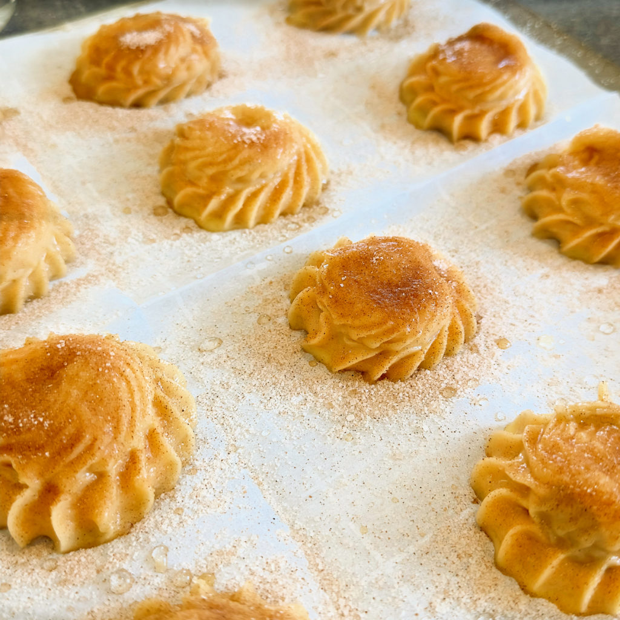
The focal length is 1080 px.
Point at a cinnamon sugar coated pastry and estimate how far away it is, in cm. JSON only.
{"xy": [381, 307], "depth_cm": 28.5}
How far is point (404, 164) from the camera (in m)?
0.350
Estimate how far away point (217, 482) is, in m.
0.271
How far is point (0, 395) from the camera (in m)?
0.260
